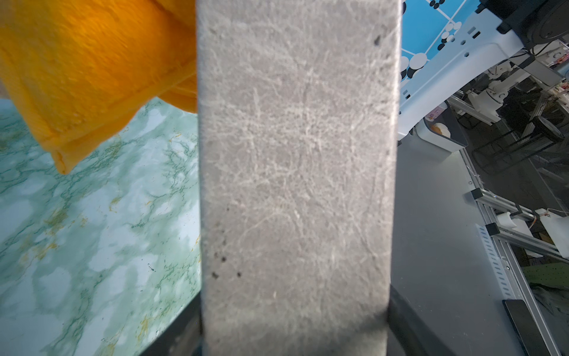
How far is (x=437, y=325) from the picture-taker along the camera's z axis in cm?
38.8

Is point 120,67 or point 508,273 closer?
point 120,67

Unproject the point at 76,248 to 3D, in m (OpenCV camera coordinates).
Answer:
(-0.285, 0.099, 0.261)

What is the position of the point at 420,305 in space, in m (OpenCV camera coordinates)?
(0.251, 0.257, 0.397)

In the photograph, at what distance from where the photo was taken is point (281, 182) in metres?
0.063

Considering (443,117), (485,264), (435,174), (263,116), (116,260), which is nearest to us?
(263,116)

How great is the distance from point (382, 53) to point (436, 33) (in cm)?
70.5

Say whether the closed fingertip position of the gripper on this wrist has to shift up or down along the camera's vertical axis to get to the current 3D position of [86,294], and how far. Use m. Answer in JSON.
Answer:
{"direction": "down", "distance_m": 0.094}

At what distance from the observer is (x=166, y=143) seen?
0.381 metres

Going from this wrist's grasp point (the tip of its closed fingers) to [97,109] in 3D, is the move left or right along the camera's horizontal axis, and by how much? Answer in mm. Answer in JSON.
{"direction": "left", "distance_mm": 95}

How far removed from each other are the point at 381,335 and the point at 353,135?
77 mm

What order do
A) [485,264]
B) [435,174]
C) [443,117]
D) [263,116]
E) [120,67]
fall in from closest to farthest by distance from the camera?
[263,116] → [120,67] → [485,264] → [435,174] → [443,117]

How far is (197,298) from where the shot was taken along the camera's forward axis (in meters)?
0.080

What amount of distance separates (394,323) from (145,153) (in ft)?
1.386

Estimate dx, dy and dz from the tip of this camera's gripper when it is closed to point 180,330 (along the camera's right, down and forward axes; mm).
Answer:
(-40, 2, -27)

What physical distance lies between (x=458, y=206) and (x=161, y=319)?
2.572 feet

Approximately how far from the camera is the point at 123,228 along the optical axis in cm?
28.9

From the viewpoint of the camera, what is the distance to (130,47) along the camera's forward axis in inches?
3.75

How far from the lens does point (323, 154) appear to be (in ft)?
0.208

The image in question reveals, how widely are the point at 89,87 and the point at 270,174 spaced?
0.099m

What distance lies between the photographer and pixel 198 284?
0.287 meters

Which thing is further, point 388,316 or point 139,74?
point 139,74

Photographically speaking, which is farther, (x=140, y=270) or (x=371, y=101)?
(x=140, y=270)

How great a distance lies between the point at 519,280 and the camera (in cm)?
54.7

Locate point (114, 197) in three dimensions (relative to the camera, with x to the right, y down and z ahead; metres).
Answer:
(-0.276, 0.043, 0.305)

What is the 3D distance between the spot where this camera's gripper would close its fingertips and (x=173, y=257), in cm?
27.7
